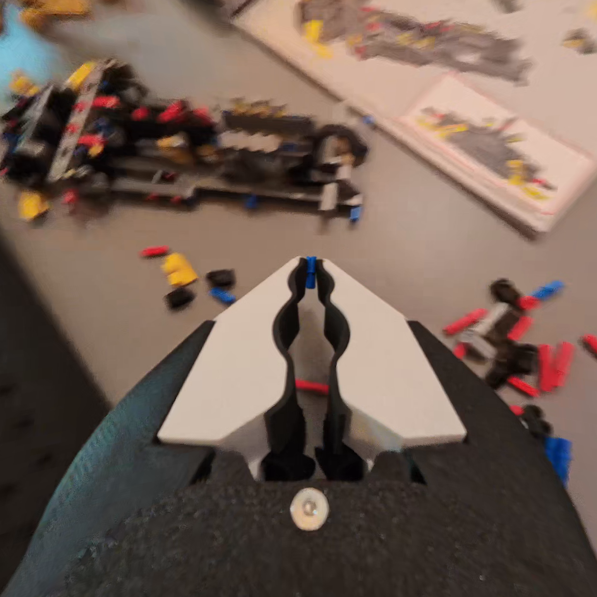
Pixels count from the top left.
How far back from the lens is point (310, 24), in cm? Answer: 21.8 centimetres.
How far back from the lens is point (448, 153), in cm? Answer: 18.5 centimetres.
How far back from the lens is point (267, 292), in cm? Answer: 10.9 centimetres.
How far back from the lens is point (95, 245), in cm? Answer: 20.9 centimetres.
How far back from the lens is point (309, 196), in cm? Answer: 18.5 centimetres.
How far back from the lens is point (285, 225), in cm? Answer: 19.4 centimetres.
